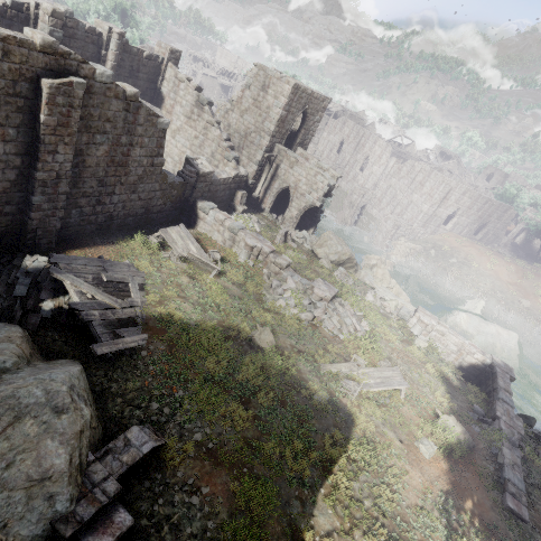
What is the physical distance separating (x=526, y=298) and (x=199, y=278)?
42.4 metres

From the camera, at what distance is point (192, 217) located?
21.7 metres

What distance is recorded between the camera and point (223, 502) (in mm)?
8693

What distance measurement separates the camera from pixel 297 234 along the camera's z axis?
28.4 metres

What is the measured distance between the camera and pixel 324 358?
15194 millimetres

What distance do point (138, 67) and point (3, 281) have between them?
755 inches

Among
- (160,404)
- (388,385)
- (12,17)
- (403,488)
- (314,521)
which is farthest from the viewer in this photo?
(12,17)

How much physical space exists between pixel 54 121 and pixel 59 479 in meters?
10.8

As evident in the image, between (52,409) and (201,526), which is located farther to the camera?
(201,526)

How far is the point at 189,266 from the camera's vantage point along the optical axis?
17.6 meters

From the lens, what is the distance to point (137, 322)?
1281 centimetres

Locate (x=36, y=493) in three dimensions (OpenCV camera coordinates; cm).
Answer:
(-432, 411, 643)

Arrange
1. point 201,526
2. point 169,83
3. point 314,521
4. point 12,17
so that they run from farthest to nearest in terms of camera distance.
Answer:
point 169,83, point 12,17, point 314,521, point 201,526

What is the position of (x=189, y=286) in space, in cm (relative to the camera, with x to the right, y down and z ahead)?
(-369, 72, 1618)

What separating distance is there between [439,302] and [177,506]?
3459cm

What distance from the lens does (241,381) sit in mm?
12366

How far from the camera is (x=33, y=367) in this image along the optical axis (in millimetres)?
8367

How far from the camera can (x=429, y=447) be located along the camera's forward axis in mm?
12892

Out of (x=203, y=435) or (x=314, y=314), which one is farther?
(x=314, y=314)

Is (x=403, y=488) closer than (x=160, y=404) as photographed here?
No

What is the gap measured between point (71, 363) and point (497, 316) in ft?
135

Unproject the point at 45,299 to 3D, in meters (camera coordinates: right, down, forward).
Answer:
(-7.39, 0.96, 11.48)

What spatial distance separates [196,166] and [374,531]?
18.3 metres
